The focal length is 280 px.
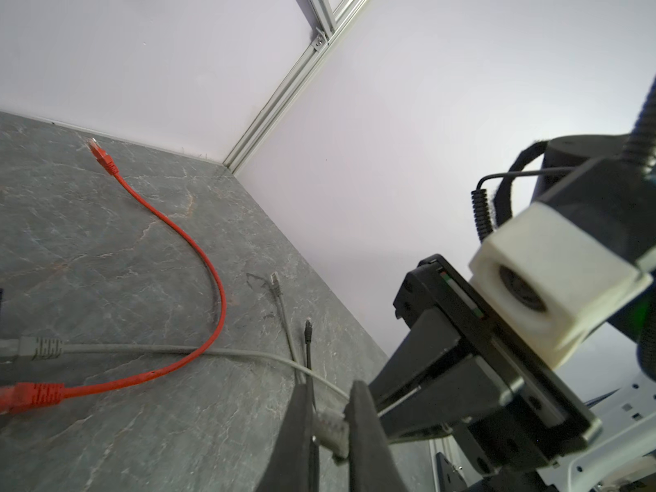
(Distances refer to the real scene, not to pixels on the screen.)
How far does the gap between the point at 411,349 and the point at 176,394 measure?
213 mm

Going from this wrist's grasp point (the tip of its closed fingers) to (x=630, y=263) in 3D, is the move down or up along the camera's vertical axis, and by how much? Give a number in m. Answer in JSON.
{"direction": "up", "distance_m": 0.046}

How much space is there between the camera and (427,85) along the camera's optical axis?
0.64 m

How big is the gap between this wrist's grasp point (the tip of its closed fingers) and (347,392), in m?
0.38

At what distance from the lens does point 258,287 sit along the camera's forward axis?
44.3 centimetres

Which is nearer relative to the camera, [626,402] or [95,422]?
[95,422]

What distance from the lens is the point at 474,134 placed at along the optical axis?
0.63 metres

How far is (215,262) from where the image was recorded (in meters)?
0.40

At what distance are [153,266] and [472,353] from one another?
32.2 cm

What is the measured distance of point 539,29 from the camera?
58.1 cm

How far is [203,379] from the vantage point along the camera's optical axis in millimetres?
268

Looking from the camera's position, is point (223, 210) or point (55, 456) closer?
point (55, 456)

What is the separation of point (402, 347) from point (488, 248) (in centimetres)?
6.9

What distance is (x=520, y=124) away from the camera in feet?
2.01

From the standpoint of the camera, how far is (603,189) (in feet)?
0.26

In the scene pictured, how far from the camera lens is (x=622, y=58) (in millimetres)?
557

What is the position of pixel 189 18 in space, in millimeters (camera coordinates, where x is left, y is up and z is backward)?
(212, 326, -416)

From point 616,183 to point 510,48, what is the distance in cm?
71.8

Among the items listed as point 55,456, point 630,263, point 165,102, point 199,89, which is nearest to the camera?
point 630,263

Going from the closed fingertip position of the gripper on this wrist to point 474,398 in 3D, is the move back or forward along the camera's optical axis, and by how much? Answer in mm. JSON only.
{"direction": "forward", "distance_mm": 26}

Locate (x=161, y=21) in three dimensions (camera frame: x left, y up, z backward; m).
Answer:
(0.240, 0.302, -0.390)

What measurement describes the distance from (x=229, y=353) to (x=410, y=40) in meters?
0.71

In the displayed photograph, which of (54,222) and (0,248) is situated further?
(54,222)

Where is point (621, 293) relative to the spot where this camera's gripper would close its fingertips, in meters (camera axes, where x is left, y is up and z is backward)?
(-0.074, 0.039, 0.026)

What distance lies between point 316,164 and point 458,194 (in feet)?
1.17

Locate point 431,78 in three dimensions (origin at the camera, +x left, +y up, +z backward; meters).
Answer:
(-0.239, 0.361, -0.638)

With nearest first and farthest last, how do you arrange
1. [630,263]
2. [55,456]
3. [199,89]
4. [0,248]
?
[630,263] → [55,456] → [0,248] → [199,89]
